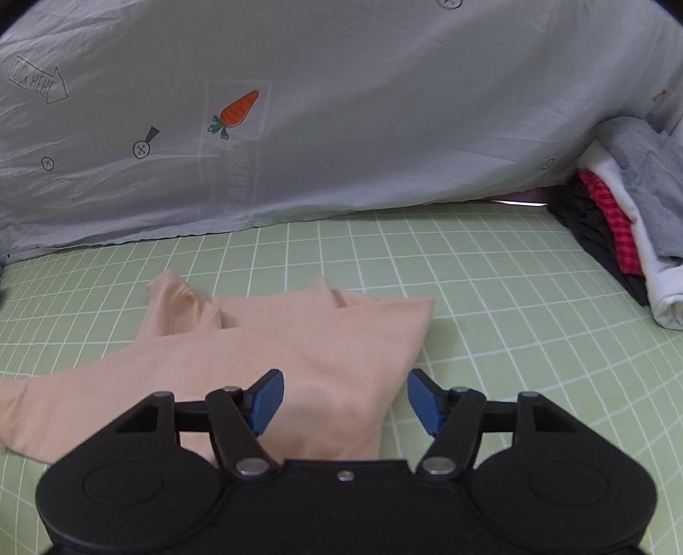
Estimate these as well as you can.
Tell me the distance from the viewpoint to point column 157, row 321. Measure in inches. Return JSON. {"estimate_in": 9}
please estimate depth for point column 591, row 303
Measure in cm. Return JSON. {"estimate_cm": 30}
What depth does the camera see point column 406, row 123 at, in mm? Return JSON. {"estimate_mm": 327}
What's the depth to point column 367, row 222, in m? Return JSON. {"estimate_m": 0.40}
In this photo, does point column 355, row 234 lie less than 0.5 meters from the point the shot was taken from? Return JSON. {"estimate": true}
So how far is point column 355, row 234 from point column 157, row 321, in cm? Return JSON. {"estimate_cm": 24}
